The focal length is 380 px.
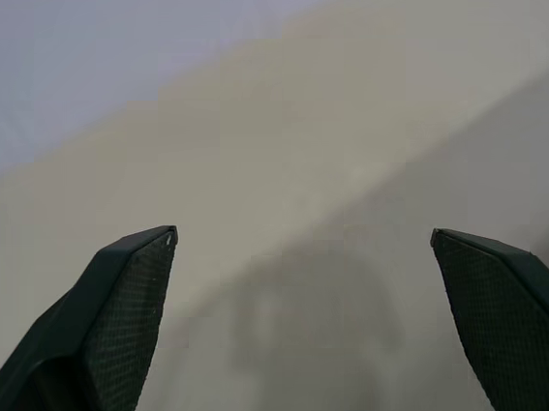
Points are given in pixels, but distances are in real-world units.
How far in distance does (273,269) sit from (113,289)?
25.2cm

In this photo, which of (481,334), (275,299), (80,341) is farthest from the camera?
(275,299)

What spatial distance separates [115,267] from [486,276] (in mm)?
74

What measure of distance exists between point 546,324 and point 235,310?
0.827 feet

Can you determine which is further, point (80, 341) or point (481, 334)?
point (481, 334)

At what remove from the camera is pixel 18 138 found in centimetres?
52.5

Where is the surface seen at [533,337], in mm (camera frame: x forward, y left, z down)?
(64, -45, 23)

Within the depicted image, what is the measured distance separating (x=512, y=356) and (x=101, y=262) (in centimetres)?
8.0

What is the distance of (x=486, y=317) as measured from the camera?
0.078 m

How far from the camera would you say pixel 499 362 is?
0.239 feet

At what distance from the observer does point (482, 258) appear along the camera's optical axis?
3.15 inches

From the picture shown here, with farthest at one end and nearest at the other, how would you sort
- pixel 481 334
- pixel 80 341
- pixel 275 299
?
pixel 275 299
pixel 481 334
pixel 80 341

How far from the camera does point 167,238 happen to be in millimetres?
97

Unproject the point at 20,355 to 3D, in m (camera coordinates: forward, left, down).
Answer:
(0.058, 0.039, 0.023)

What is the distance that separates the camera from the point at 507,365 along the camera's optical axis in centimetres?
7.0

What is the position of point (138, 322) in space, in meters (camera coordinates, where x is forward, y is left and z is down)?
(0.078, 0.028, 0.024)

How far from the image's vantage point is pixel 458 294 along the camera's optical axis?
9.1 centimetres

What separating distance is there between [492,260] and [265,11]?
22.85 inches

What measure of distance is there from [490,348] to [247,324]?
0.735 ft

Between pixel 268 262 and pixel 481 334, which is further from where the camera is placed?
pixel 268 262

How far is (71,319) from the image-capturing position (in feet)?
0.201

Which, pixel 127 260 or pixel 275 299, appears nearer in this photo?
pixel 127 260

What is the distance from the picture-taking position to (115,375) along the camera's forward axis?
0.066 m
